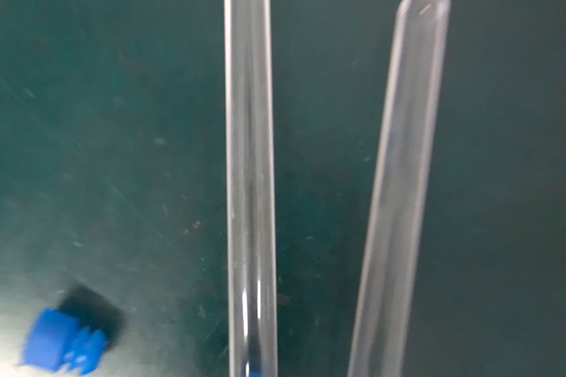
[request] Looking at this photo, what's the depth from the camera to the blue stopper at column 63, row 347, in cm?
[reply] ~11.1 centimeters
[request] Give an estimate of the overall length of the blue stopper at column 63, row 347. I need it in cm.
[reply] ~2.2 centimeters
